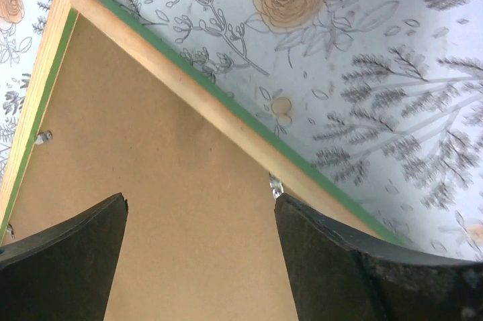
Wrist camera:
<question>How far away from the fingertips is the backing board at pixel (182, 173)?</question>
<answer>roughly 0.074 metres</answer>
